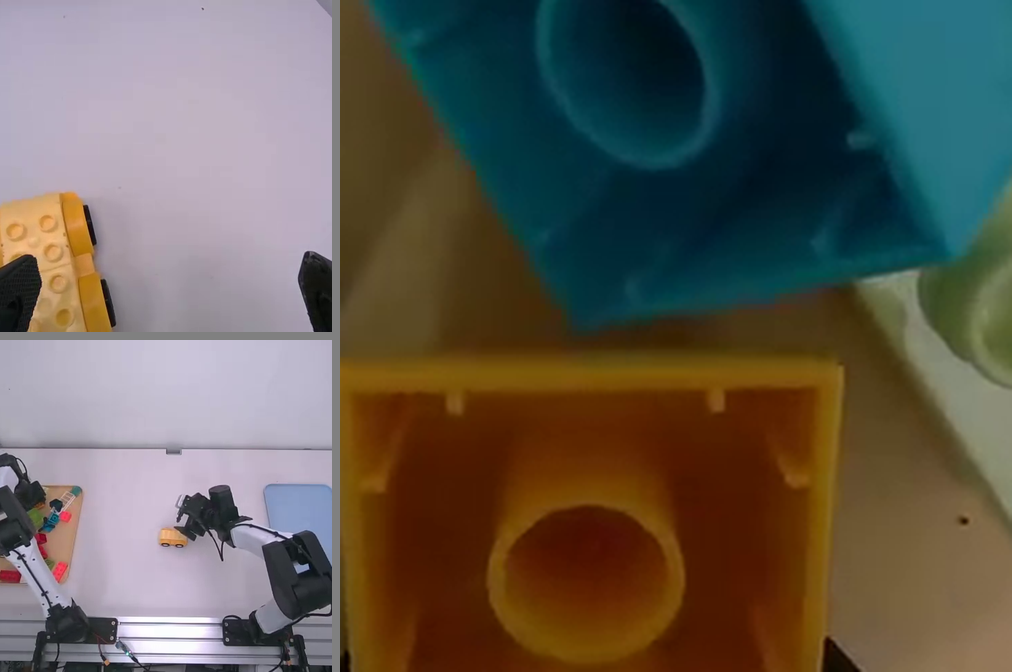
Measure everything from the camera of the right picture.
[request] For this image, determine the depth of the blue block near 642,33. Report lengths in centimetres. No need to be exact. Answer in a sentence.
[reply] Looking through the camera, the blue block near 642,33 is about 6 cm away.
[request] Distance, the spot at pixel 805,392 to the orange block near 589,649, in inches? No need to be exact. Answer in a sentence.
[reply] The direct distance between the spot at pixel 805,392 and the orange block near 589,649 works out to 1 in.
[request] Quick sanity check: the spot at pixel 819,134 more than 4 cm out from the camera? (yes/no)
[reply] yes
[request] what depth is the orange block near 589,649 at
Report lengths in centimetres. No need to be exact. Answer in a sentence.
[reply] From the viewpoint of this photo, the orange block near 589,649 is 7 cm away.
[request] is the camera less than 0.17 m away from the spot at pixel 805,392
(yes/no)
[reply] yes
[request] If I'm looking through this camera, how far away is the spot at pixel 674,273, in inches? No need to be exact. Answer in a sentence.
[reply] From the viewpoint of this photo, the spot at pixel 674,273 is 3 in away.
